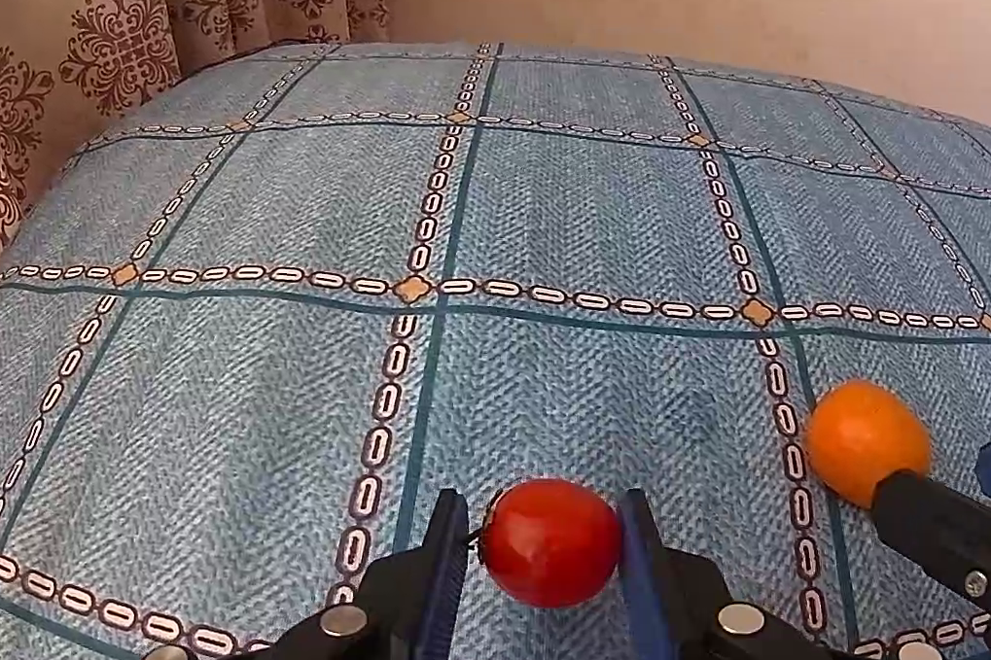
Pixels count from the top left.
Trading the positions of the red tomato at (546,539) and the orange fruit at (865,434), which of them, the red tomato at (546,539) or the orange fruit at (865,434), moves to the right?

the red tomato

Zoomed in at the bottom of this image and scrolling up, which of the red tomato at (546,539) or the orange fruit at (865,434) comes into view first?

the red tomato

